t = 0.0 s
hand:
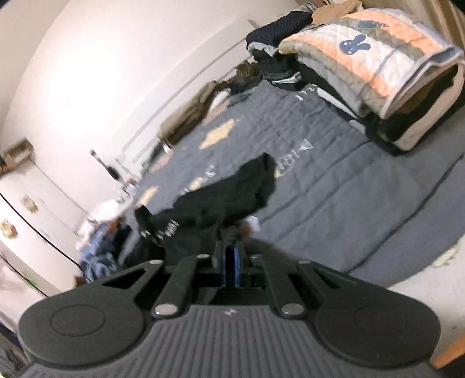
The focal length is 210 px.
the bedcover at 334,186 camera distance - 1.0 feet
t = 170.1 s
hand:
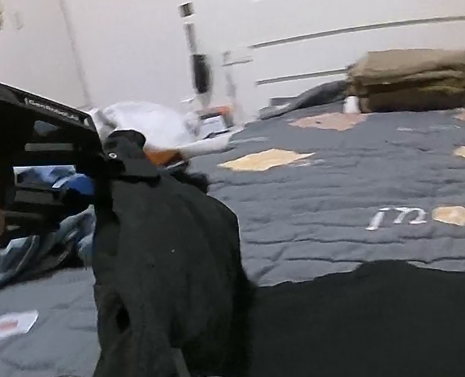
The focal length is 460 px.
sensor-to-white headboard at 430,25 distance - 5.4 feet
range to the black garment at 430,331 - 1.0 feet
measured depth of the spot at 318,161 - 3.3 feet
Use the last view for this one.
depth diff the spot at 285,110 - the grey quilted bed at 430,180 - 3.7 feet
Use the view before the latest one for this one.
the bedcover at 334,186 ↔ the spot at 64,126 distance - 8.8 feet
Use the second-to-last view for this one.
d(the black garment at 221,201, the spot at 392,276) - 1.2 feet
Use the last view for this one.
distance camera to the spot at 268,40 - 6.7 feet
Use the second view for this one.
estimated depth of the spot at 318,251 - 1.7 feet
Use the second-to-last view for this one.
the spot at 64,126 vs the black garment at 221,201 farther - The spot at 64,126
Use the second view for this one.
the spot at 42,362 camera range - 1.2 feet
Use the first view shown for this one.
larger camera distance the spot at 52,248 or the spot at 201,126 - The spot at 52,248
